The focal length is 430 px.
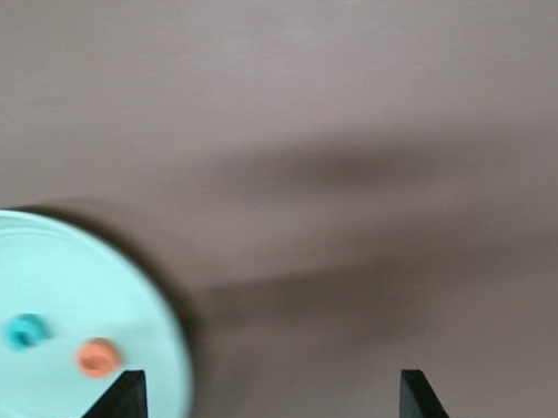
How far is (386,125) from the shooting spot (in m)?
0.230

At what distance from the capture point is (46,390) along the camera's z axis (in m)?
0.286

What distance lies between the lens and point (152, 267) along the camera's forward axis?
0.866 ft

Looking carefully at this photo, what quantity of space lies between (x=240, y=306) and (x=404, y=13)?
0.188m

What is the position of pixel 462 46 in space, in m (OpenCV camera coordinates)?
(0.094, -0.084, 0.217)

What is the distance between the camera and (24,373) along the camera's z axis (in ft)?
0.935

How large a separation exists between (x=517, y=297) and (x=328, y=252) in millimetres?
116

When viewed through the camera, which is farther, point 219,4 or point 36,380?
point 36,380

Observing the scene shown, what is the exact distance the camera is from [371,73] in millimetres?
225

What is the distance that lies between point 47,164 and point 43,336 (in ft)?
0.358

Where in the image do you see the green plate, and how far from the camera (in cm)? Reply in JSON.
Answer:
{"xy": [10, 268], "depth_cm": 26.7}

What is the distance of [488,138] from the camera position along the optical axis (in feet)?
0.743

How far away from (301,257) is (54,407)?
0.194 metres

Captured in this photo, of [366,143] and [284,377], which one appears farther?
[284,377]

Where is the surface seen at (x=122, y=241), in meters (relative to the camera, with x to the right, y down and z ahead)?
(-0.093, 0.019, 0.262)

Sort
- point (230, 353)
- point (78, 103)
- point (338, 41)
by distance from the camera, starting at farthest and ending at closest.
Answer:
point (230, 353) > point (78, 103) > point (338, 41)

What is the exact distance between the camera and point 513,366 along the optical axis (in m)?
0.258

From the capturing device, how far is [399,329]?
25.9 cm
